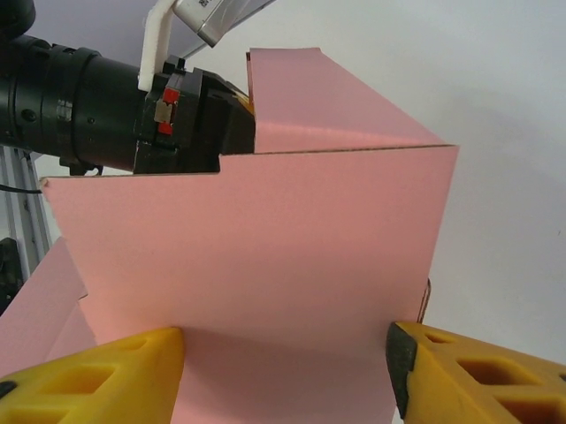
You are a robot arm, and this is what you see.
Are the gripper and the paper box at (256, 256) aligned to within 1.5 cm? Answer yes or no. no
How far is the paper box at (256, 256) from where the picture was taken, in centimeters? around 8.4 cm
